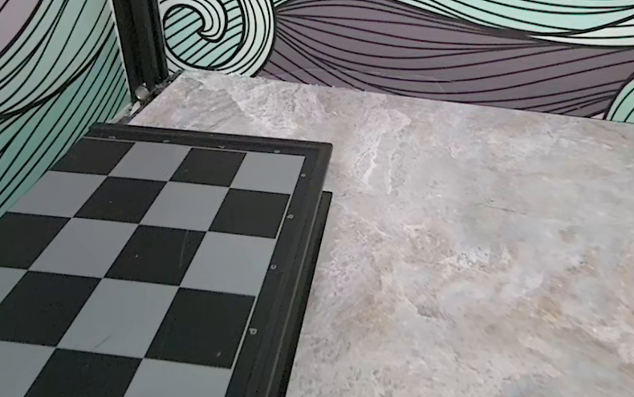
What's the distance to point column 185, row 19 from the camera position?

53.2 centimeters.

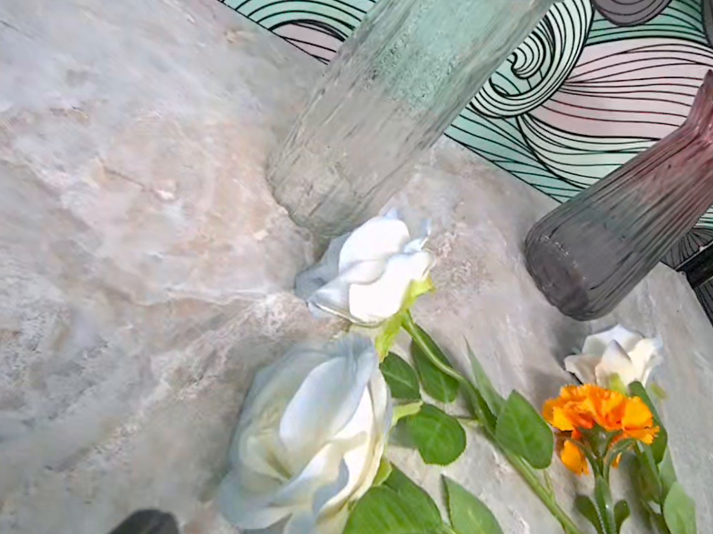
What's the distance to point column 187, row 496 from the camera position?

24.6 centimeters.

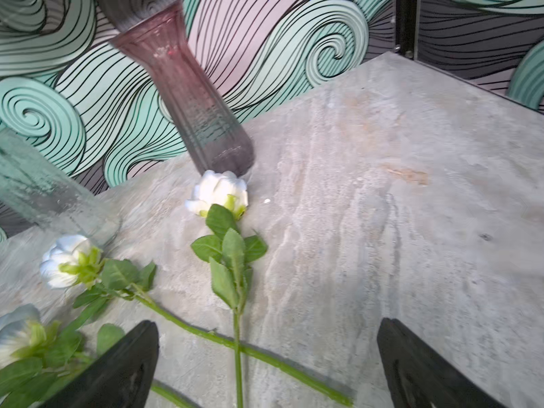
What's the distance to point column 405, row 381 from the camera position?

8.3 centimeters.

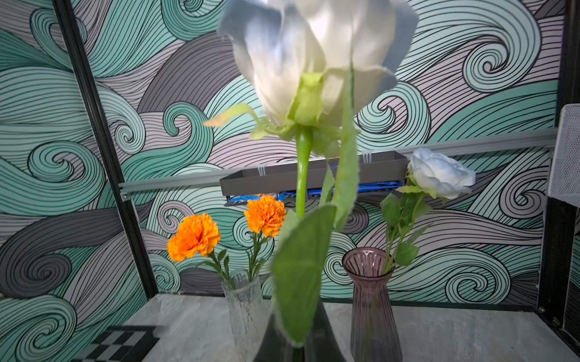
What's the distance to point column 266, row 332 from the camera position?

6.8 centimeters.

